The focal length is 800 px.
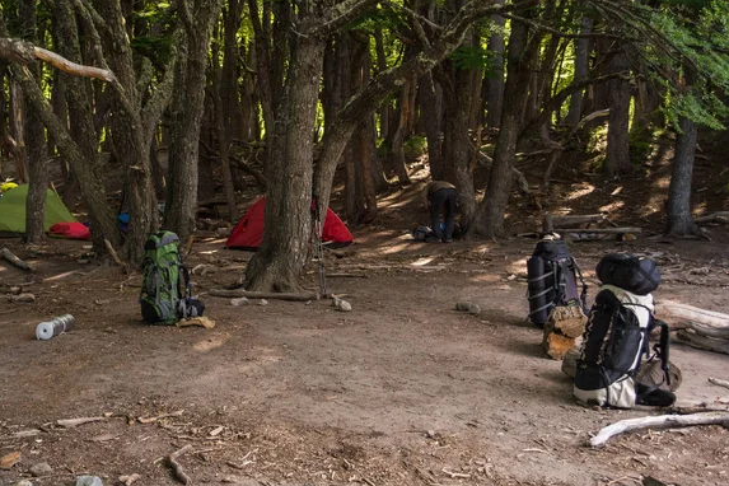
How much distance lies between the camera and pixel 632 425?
5444 mm

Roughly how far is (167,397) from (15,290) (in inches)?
229

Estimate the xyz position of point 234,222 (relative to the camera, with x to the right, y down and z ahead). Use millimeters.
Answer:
(-2997, -485, 18562)

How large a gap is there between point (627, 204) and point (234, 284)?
1025cm

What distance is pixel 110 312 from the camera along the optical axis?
926 cm

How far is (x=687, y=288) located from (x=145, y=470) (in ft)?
27.4

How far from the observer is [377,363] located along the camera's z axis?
7204mm

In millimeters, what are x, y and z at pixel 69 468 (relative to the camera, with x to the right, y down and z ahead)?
(-1744, 1334, 4744)

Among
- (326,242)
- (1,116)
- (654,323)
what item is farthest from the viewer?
(1,116)

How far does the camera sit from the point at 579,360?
6158 millimetres

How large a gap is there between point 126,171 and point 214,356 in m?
5.52

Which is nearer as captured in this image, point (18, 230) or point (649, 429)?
point (649, 429)

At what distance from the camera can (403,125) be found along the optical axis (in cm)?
1949

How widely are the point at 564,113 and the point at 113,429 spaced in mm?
32570

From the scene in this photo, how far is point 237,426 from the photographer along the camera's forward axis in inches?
215

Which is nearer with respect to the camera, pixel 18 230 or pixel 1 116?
pixel 18 230

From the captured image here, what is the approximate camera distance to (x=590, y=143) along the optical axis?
68.0 ft

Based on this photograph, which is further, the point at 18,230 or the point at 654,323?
the point at 18,230

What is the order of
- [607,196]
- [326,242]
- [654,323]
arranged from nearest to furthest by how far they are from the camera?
[654,323] < [326,242] < [607,196]

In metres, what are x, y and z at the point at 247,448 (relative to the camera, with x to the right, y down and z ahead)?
(-0.74, 1.30, 5.10)

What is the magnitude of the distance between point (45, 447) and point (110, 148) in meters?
25.1

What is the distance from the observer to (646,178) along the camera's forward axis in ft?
60.7

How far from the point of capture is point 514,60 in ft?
50.1
